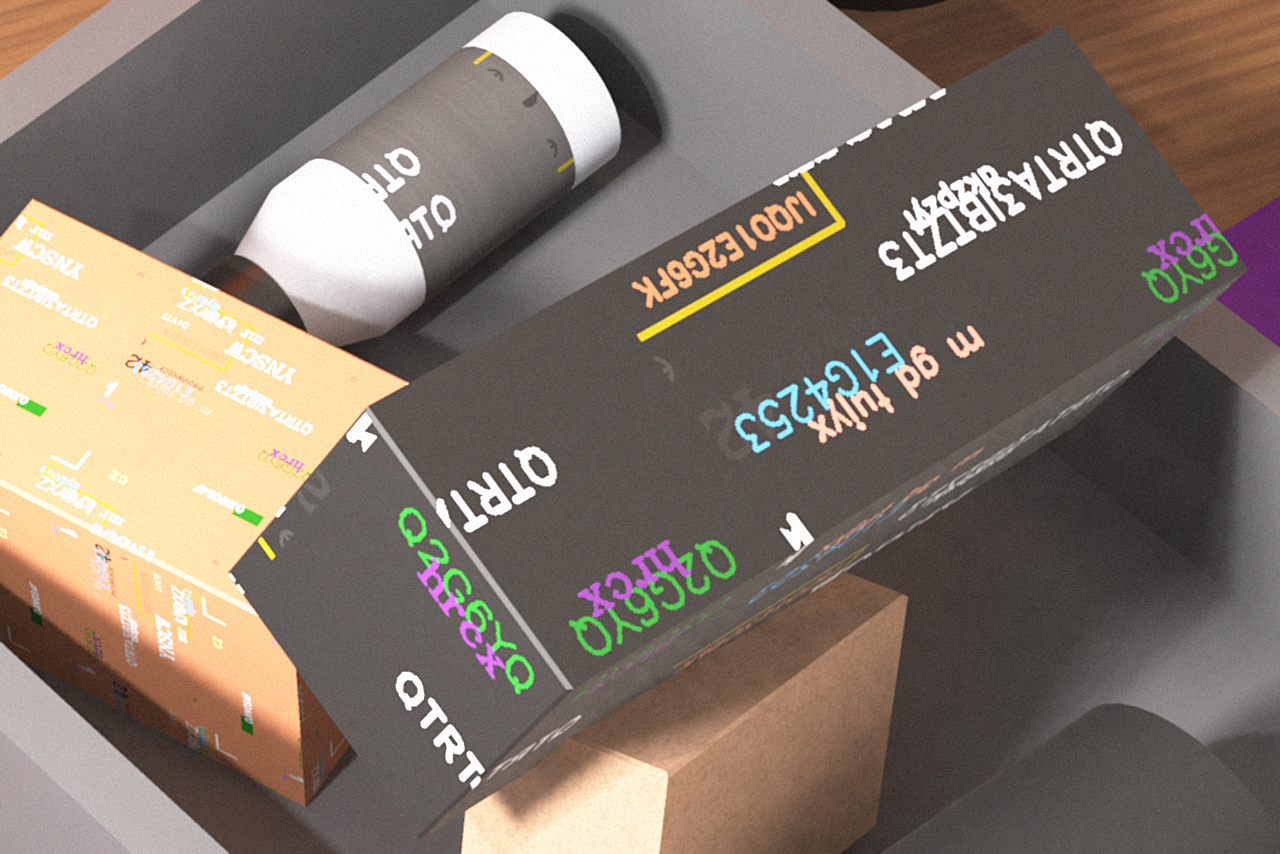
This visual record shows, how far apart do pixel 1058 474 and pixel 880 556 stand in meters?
0.048

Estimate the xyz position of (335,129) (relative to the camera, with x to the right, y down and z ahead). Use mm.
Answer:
(-73, -72, 1150)

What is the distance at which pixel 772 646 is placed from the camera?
980mm

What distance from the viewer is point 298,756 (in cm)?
102.4

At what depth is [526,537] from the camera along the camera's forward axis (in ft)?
2.898

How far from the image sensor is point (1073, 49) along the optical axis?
100.3 centimetres

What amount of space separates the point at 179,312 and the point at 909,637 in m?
0.180

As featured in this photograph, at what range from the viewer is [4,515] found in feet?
3.322

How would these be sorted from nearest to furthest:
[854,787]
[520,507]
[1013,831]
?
1. [520,507]
2. [1013,831]
3. [854,787]

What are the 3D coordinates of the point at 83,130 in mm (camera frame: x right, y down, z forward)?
(-125, -67, 1076)

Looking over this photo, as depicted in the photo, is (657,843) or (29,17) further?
(29,17)

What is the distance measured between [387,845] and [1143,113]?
275 mm

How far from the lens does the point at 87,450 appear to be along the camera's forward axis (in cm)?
100.8

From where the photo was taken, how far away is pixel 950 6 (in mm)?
1181

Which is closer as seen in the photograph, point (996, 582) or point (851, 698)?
point (851, 698)

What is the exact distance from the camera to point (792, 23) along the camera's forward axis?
107.9 centimetres

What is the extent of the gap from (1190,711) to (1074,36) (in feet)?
0.649
